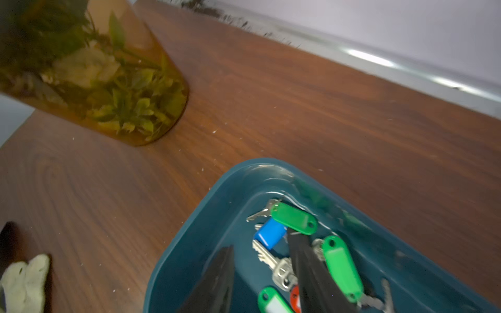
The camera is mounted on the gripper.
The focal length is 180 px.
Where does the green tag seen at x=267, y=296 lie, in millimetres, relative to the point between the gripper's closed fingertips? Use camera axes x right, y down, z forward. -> (10, 80, 81)
